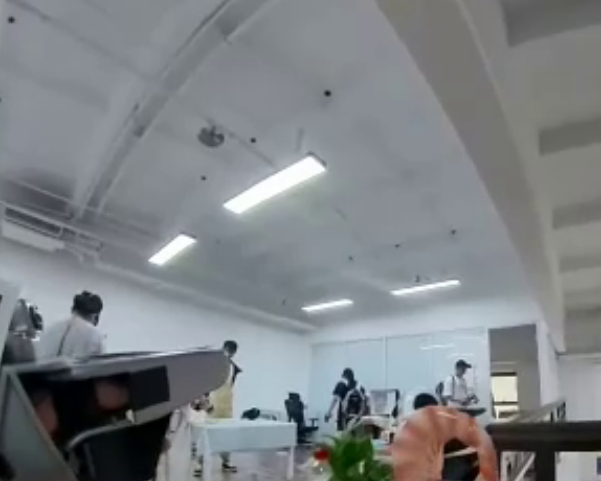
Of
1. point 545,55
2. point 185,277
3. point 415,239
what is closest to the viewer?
point 545,55

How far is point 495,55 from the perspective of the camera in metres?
2.19

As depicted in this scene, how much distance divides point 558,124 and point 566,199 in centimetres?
142.8

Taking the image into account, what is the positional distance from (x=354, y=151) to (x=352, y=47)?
129.6cm

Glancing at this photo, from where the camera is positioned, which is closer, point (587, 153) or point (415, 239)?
point (587, 153)

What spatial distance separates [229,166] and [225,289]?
3.17 metres

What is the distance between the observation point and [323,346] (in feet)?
21.99

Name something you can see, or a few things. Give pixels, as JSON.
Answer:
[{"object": "shrimp", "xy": [430, 467]}]

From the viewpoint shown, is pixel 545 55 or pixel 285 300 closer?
pixel 545 55

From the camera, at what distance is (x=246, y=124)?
366.2 centimetres

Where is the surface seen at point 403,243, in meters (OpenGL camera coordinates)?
(1.762, -0.008, -5.437)

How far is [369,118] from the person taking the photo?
10.892 feet

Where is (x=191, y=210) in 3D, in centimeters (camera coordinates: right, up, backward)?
(-172.0, 50.6, -537.2)

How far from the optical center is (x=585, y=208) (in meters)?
3.45

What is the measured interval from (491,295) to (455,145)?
3352 mm

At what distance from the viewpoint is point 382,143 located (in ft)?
11.73

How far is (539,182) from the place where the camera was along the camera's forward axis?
3312mm

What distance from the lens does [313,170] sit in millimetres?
2770
